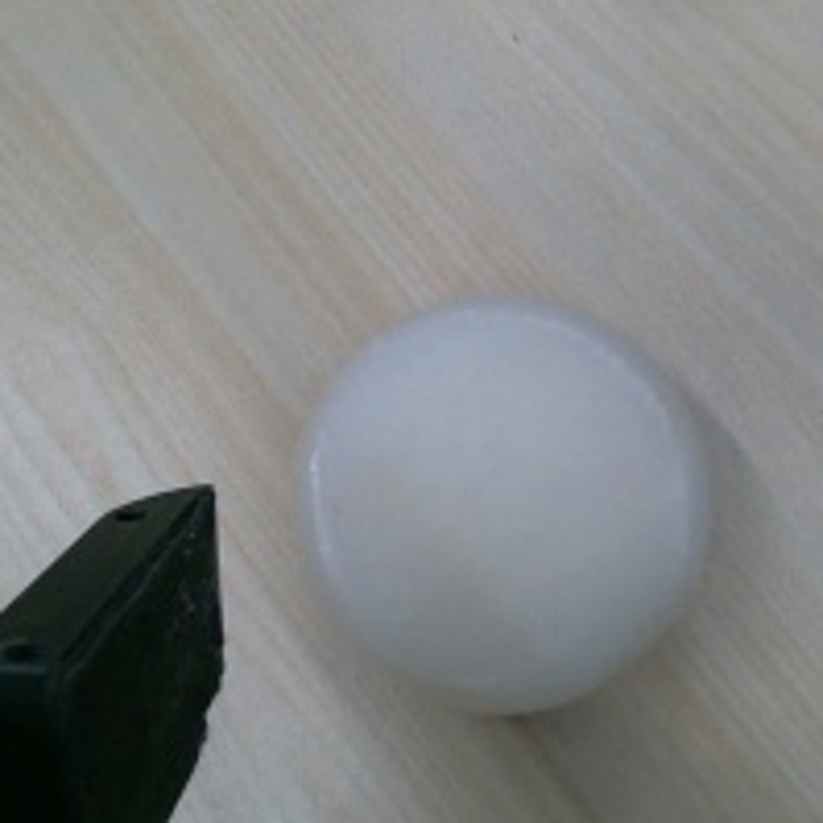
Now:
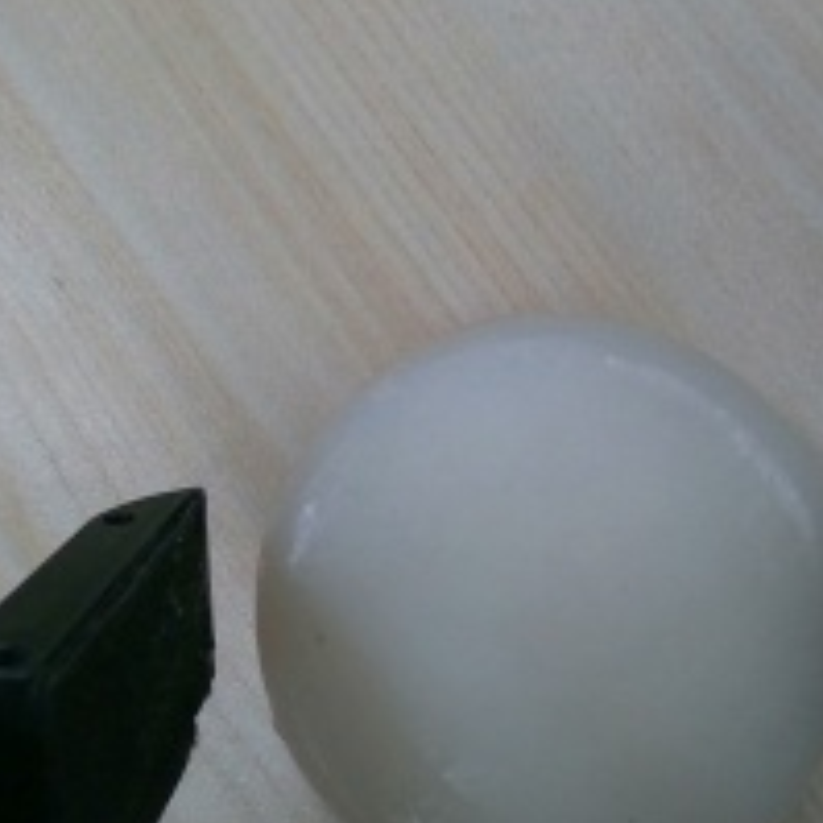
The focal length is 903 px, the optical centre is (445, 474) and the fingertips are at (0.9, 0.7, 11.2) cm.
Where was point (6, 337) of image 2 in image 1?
[97, 348]
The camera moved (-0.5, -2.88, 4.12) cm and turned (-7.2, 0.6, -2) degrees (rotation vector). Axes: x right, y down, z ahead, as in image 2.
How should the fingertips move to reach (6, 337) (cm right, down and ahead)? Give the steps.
Match in image 1: (97, 348)
Lens distortion: small
With the camera's turn undone = (97, 348) rotated by (7.2, -0.6, 2) degrees = (83, 216)
Shift in y = 216 − 337 = -121 px
Pixels from centre = 216 − 474 = -258 px
Depth = (focal length × move down − pixels from centre × move ahead) / shift = (903 × (-2.88) − (-258) × 4.12) / (-121) = (-2600.64 − (-1062.96)) / (-121) = -1537.68 / (-121) = 12.7 cm
Right of the camera = (x − centre x) × depth / focal length = (6 − 445) × 12.7 / 903 = -6.2 cm
Down from the camera = (y − centre y) × depth / focal length = (337 − 474) × 12.7 / 903 = -1.9 cm
Offset = (right, down, depth) − fingertips = (-6.2, -1.9, 12.7) − (0.9, 0.7, 11.2) = (-7.1, -2.6, 1.5) cm
If I closed now, would that point be between the fingertips? no
